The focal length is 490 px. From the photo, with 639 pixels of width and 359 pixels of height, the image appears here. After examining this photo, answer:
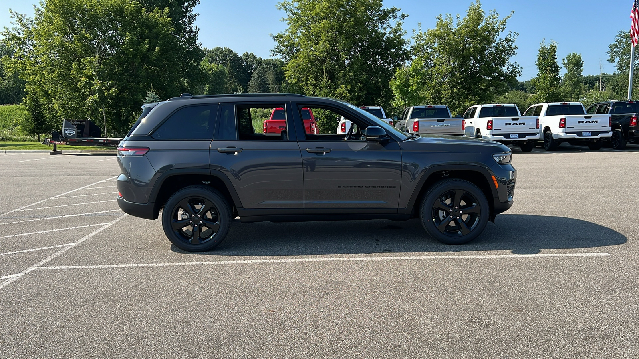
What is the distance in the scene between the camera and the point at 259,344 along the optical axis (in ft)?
11.3

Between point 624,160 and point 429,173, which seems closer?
point 429,173

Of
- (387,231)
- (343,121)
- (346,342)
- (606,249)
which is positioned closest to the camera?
(346,342)

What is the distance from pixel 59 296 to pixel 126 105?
31737 mm

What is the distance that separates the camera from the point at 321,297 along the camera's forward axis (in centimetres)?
432

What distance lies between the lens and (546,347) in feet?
10.9

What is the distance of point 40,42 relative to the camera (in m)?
30.5

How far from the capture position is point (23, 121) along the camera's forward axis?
108ft

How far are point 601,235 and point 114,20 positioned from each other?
33.3 metres

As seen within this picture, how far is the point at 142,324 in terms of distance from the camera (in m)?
3.82

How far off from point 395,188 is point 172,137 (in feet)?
8.88

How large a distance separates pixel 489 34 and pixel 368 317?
1421 inches

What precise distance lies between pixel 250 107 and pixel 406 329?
344 centimetres

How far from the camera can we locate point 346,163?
225 inches

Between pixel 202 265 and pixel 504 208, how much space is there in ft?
11.8

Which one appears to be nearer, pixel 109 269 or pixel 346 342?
pixel 346 342

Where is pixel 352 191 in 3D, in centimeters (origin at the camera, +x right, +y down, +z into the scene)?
(39, 14, 576)

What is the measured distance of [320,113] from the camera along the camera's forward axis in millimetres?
10430

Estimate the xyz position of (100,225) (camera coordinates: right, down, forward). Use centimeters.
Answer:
(-331, 70, 739)

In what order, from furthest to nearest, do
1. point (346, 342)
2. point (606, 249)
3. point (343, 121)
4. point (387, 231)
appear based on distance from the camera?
point (343, 121) > point (387, 231) > point (606, 249) > point (346, 342)

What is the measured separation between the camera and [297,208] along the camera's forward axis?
5793 millimetres

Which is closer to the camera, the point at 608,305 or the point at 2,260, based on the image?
the point at 608,305

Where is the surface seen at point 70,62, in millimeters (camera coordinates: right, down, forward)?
(-15877, -7499, 31250)
